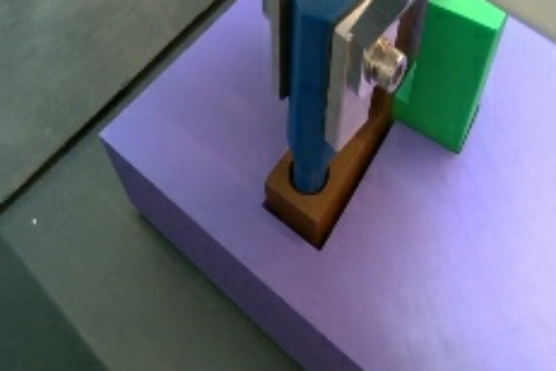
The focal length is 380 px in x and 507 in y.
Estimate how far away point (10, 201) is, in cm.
25.8
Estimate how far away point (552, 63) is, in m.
0.220
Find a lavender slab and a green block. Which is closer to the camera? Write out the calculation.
Lavender slab: pixel (444, 307), depth ≈ 15.3 cm
Green block: pixel (441, 97), depth ≈ 17.9 cm
Compare the depths: 15.3 < 17.9
Closer: lavender slab
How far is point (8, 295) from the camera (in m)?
0.223
